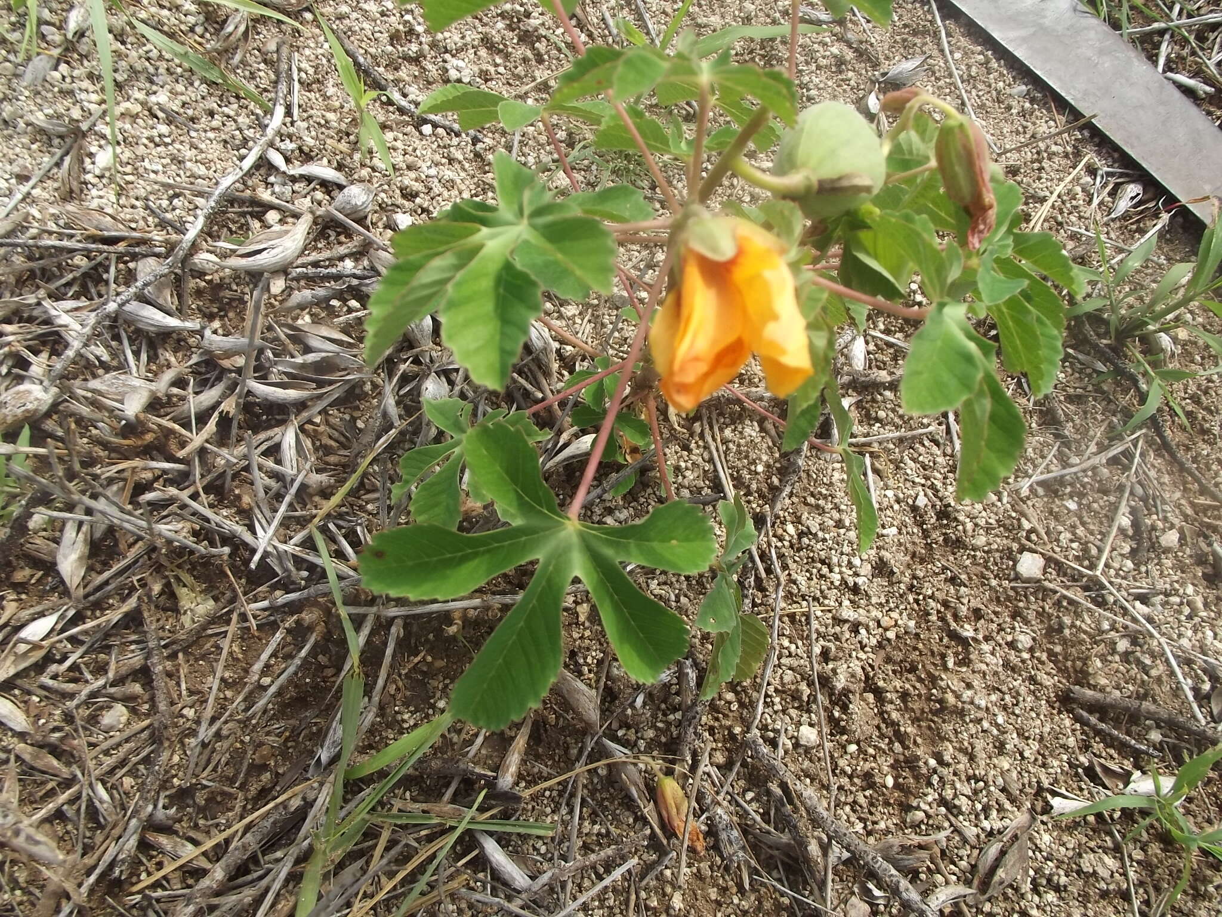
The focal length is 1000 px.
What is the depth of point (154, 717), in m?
0.313
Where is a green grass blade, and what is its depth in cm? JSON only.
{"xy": [198, 64], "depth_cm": 37.8}
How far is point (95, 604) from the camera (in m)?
0.324
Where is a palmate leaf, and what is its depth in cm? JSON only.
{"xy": [558, 564], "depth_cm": 27.8}
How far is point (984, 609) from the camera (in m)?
0.371
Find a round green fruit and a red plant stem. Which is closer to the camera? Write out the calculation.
Round green fruit: pixel (832, 156), depth ≈ 24.1 cm
Red plant stem: pixel (620, 393), depth ≈ 27.7 cm
Comparison: 24.1 < 27.7
Answer: round green fruit
